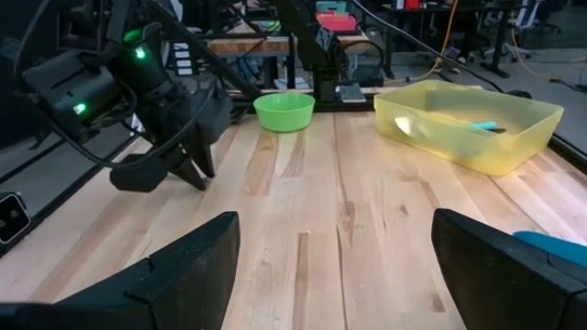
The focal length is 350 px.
the depth at pixel [468, 286]? I need it in inches.
Answer: 3.7
Looking at this photo, is pixel [340, 297] or pixel [562, 198] farther from where the picture was taken?
Answer: pixel [562, 198]
How much distance separates the camera from pixel [399, 267]? I need it in inches.
Answer: 13.6
Depth of pixel [391, 256] from the viewer? I need it in inches.
Answer: 14.1
From the camera, how far is pixel [256, 175]? I need it in inches.
Answer: 20.7
How far apart, point to point, are pixel [399, 267] and pixel [21, 262]? I need it in inches.
Answer: 15.4
